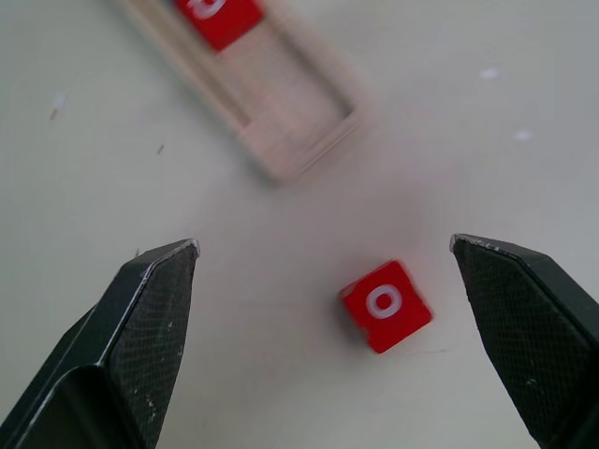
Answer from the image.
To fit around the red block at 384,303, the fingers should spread 1.1 in.
